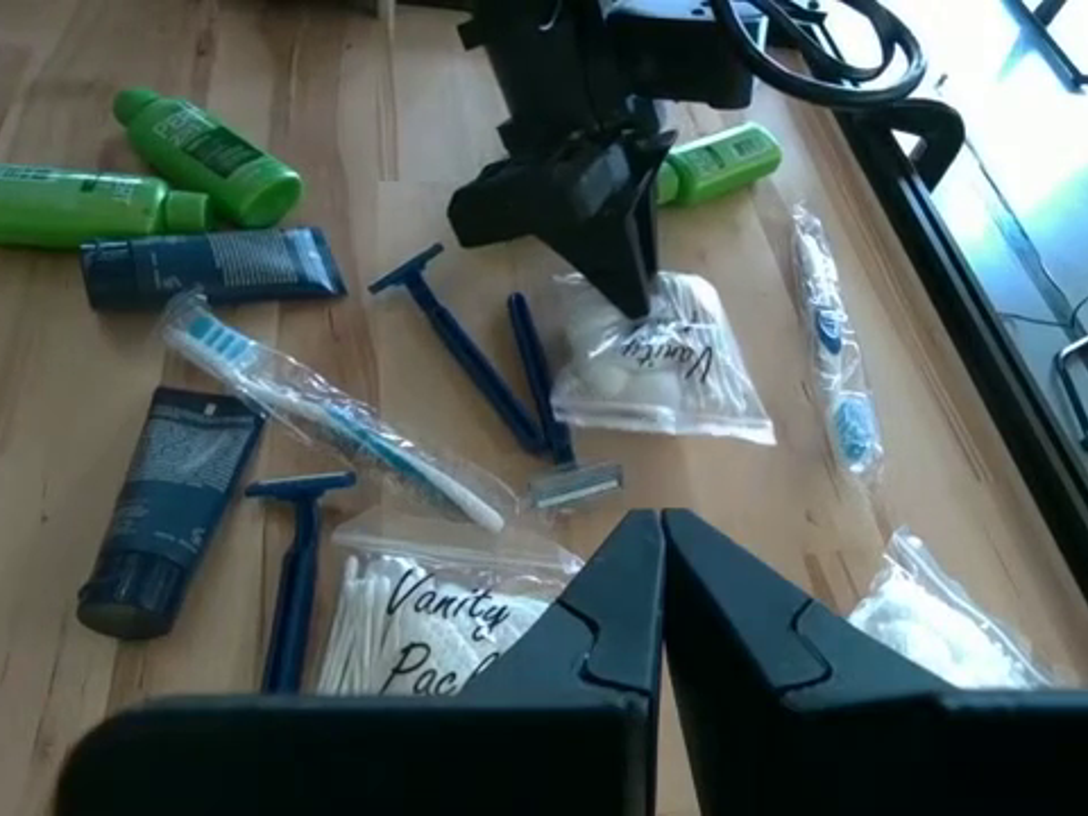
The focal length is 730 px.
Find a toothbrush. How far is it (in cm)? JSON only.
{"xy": [205, 338], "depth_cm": 30.3}
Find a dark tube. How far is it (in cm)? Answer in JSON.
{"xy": [205, 427], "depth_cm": 28.9}
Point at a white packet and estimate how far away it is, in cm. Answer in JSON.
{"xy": [653, 377], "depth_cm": 33.3}
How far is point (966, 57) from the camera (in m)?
2.52
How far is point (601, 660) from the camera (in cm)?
6.2
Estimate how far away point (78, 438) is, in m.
0.28
